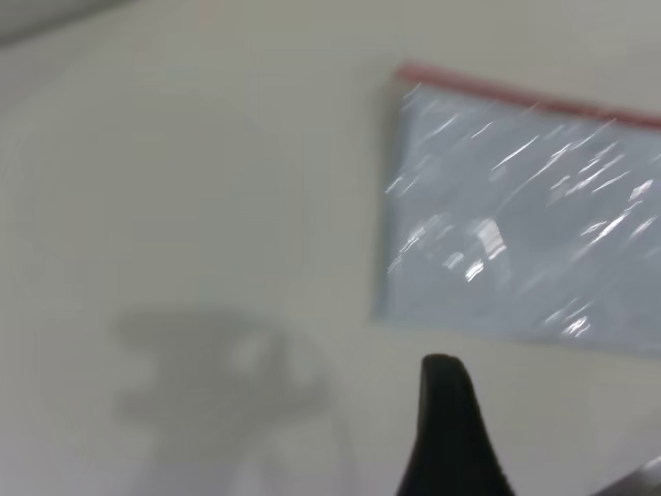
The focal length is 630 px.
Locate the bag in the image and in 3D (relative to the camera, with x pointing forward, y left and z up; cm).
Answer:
[517, 206], at (60.1, -17.1, 4.7)

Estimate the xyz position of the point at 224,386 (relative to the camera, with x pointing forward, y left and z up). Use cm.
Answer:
(53.5, 9.5, -11.1)

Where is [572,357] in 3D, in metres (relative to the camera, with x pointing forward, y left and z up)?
(0.590, -0.218, -0.094)

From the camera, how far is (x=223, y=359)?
538 mm

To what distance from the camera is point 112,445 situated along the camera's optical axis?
0.515 metres

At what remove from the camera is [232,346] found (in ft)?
1.773

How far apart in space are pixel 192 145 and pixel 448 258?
25.1 centimetres

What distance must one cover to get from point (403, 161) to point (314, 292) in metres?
0.148

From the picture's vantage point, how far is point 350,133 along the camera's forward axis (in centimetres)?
58.2

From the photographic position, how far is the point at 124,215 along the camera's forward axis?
1.773ft

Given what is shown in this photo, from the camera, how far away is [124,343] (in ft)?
1.728

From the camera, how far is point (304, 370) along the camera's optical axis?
548 millimetres

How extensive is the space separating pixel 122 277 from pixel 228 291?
0.088 metres

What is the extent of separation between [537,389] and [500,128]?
24.7cm

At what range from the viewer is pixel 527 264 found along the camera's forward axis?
595 millimetres
